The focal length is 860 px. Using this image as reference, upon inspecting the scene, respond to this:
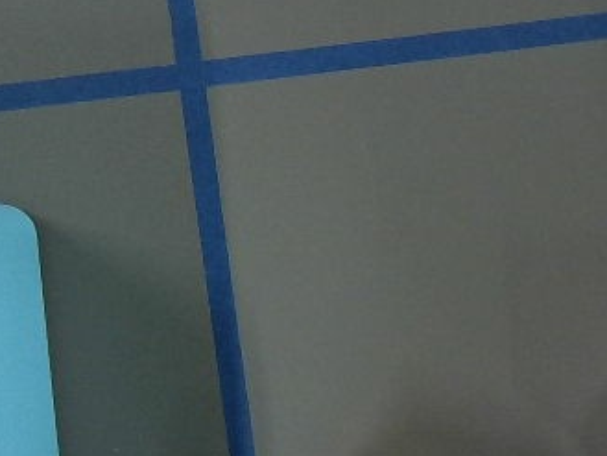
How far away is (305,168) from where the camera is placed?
1.102 ft

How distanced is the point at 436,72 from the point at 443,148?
0.03 metres

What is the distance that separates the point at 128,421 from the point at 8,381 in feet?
0.21

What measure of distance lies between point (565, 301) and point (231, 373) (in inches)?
5.35

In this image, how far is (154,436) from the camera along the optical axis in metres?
0.35

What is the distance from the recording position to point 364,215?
13.22 inches

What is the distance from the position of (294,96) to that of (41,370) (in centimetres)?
14.1

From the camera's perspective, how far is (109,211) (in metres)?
0.34

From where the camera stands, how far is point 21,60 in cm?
33.8

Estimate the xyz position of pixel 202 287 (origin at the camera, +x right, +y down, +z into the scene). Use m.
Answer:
(-0.040, 0.023, 0.341)

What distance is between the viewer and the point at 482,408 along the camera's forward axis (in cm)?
33.8

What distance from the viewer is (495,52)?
0.33m

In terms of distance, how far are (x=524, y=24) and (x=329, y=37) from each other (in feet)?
0.25

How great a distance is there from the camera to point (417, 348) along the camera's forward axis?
0.34 meters

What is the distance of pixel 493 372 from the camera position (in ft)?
1.11

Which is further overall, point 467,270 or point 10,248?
point 467,270

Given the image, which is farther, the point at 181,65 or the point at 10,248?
the point at 181,65

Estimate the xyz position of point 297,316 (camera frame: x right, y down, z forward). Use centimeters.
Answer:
(-0.2, 3.5, 34.0)

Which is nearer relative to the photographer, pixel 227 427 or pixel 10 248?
pixel 10 248

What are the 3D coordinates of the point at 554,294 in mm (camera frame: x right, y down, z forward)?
(100, 26, 334)

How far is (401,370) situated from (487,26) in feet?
0.46
